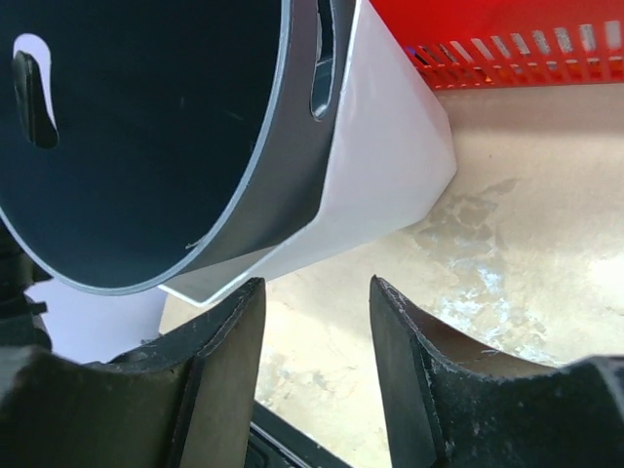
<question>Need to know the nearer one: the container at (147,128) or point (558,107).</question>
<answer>The container at (147,128).</answer>
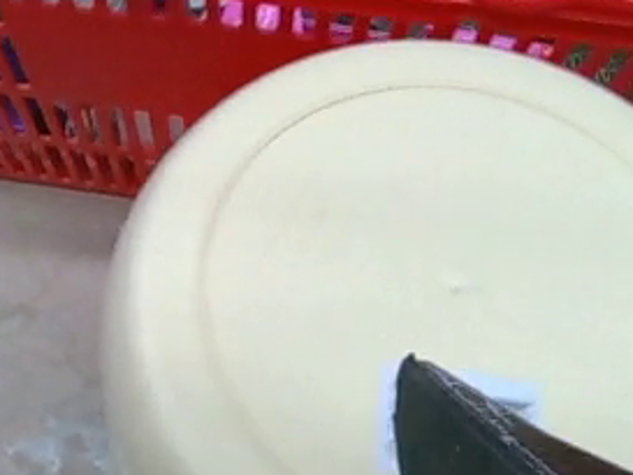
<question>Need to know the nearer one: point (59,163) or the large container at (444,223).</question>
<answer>The large container at (444,223).</answer>
